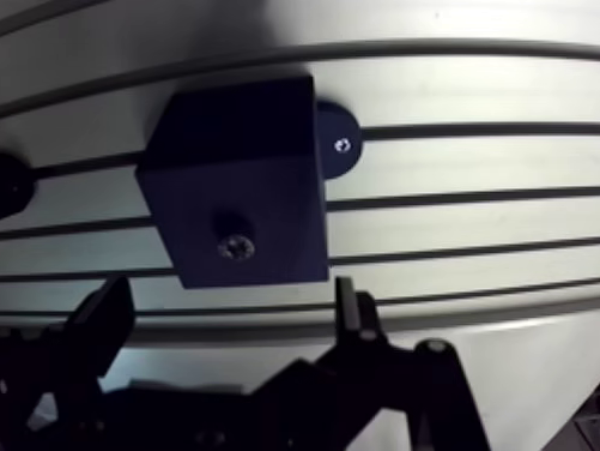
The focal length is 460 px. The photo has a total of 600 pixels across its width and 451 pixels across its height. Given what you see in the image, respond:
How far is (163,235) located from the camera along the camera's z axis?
0.20 meters

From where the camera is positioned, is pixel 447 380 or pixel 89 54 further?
pixel 89 54

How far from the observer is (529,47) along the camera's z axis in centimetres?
20.8

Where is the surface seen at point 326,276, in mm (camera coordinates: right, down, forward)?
(12, 24, 217)

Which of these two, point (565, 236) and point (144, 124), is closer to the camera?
point (144, 124)

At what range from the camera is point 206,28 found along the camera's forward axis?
0.20 meters

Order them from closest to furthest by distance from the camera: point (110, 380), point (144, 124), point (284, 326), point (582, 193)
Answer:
point (144, 124)
point (582, 193)
point (284, 326)
point (110, 380)

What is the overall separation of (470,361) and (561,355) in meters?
0.10

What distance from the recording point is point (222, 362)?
1.286 ft

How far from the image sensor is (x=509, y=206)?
0.910 ft

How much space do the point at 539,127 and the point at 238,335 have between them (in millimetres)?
277

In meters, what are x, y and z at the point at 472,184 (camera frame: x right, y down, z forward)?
(0.105, -0.026, 0.266)

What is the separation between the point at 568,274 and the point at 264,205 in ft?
0.88

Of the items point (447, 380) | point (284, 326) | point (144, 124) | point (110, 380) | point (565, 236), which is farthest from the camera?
point (110, 380)

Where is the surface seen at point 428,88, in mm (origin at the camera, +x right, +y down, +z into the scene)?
(66, -71, 224)

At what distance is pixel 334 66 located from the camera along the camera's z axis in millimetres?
218

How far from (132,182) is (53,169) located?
0.06m

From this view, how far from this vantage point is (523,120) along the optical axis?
0.23m

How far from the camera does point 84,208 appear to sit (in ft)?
0.94

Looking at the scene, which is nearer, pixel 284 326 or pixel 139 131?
pixel 139 131

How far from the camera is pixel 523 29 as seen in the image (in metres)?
0.20

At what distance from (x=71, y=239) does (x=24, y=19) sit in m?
0.16

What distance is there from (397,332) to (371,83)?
0.21m
